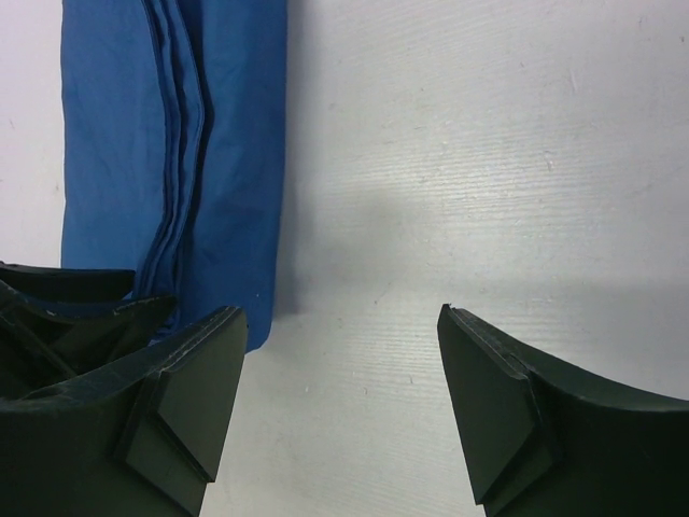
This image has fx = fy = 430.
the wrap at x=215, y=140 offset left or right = left 0.082 meters
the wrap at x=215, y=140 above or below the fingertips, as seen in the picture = above
